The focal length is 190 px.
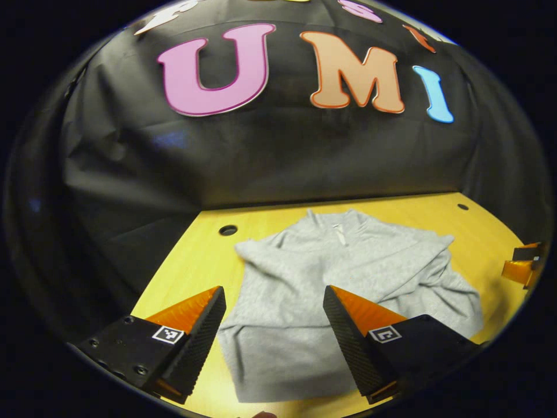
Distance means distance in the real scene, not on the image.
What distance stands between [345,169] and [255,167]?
0.852 feet

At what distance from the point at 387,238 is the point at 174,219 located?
598 mm

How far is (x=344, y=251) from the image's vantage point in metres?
0.331

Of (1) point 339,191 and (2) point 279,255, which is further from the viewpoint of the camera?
(1) point 339,191

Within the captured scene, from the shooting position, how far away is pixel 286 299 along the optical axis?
0.239m

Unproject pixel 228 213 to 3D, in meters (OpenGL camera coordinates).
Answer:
(-0.154, -0.015, -0.555)

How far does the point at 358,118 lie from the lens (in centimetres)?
42.0

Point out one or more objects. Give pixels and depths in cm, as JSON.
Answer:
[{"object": "grey zip-neck sweatshirt", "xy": [345, 273], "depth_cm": 27.2}, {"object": "yellow wooden table", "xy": [194, 256], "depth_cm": 37.3}]

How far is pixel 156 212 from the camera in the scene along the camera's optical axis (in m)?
0.493

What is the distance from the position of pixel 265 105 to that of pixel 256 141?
0.108m

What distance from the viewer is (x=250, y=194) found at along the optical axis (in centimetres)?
53.0

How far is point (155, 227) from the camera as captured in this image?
506 mm

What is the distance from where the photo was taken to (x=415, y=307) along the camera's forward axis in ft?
0.616

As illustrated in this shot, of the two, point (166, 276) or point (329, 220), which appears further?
point (329, 220)

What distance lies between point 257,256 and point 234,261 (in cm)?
7.2

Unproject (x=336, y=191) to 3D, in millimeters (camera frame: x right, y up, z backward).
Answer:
(179, 62, -548)

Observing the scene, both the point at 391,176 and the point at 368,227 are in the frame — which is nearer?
the point at 368,227

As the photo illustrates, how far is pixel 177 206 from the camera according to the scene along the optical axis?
20.59 inches
